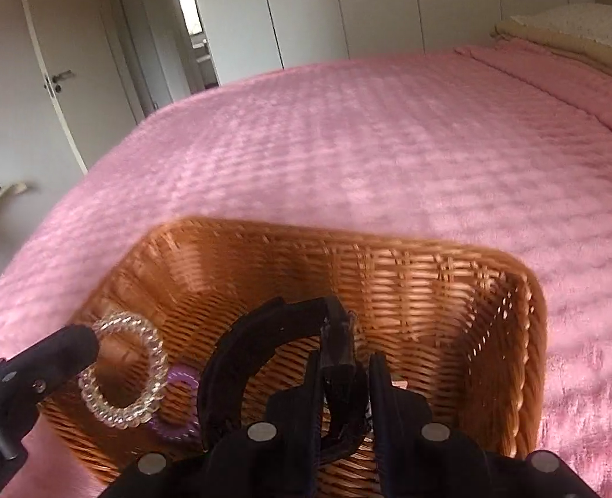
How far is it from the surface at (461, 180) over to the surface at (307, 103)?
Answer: roughly 43.9 centimetres
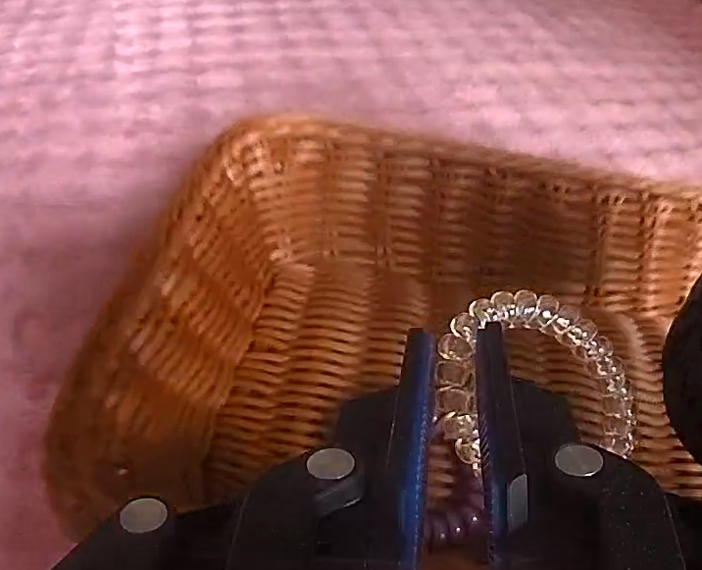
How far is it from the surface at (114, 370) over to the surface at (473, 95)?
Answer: roughly 31.0 centimetres
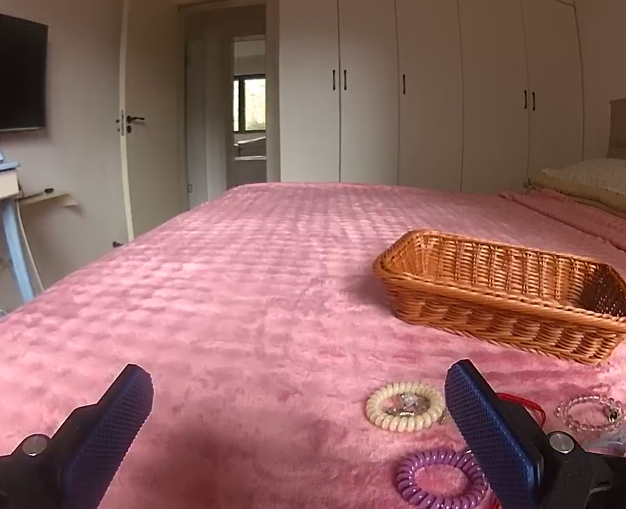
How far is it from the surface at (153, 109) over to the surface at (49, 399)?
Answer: roughly 256.0 centimetres
